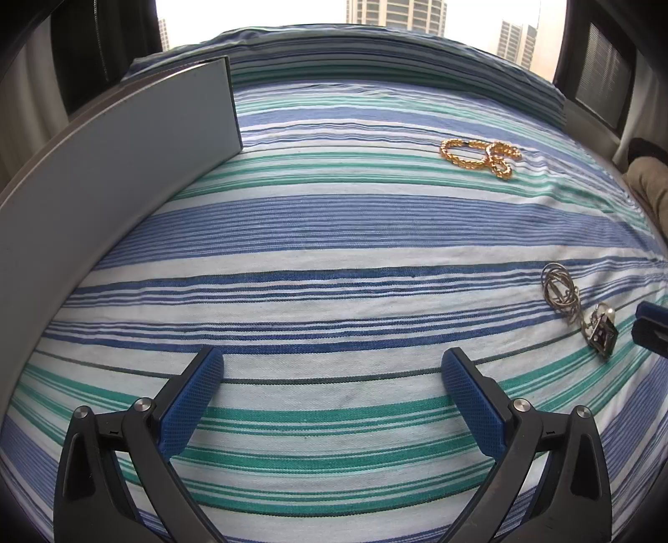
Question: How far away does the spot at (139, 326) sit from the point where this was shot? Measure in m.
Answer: Roughly 0.112 meters.

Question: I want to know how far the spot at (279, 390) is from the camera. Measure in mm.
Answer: About 99 millimeters from the camera.

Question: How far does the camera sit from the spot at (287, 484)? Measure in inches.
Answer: Around 3.0 inches.

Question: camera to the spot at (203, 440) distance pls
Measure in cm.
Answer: 8.3 centimeters.

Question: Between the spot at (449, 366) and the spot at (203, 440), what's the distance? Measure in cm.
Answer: I'd say 11.0 centimeters.

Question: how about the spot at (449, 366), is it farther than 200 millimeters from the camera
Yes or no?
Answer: No

